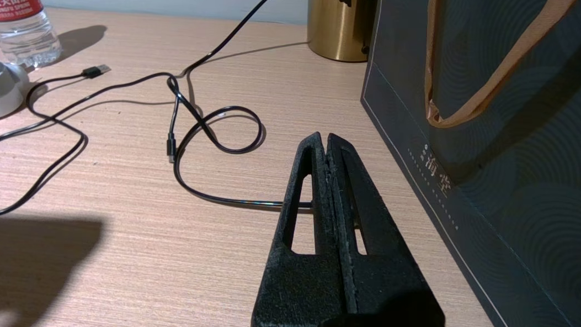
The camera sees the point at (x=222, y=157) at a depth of 13.7 inches.
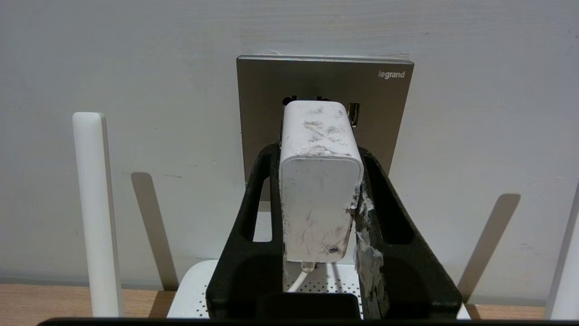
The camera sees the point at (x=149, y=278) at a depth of 9.9 inches.
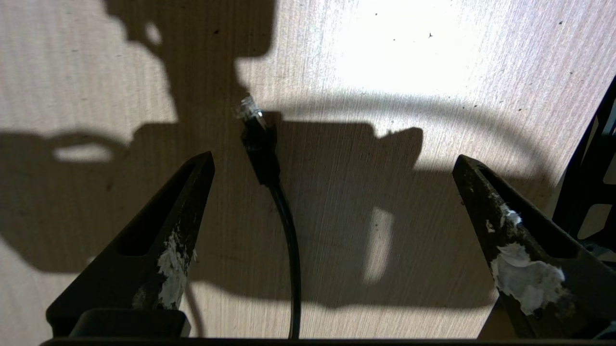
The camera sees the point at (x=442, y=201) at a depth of 6.9 inches.
